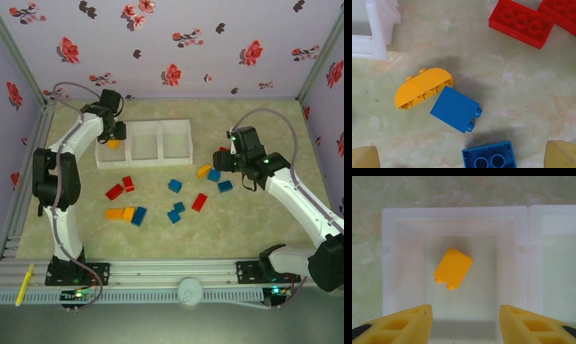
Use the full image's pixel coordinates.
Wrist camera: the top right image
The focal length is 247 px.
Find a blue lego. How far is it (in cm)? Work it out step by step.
Pixel: (489, 162)
Endpoints: (465, 167), (515, 158)
Size in the image = sqrt((515 - 465)^2 + (167 - 158)^2) = 51 px
True size: about 4.9 cm
Depth = focal length * true size / size in the image = 247 * 4.9 / 51 = 23.7 cm
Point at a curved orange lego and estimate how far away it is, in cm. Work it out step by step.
Pixel: (422, 86)
Endpoints: (395, 100), (447, 71)
Size in the image = sqrt((447 - 395)^2 + (100 - 71)^2) = 60 px
True size: about 6.0 cm
Depth = focal length * true size / size in the image = 247 * 6.0 / 60 = 24.7 cm
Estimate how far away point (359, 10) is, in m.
0.311
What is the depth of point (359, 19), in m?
0.308
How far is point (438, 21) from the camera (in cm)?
29.8
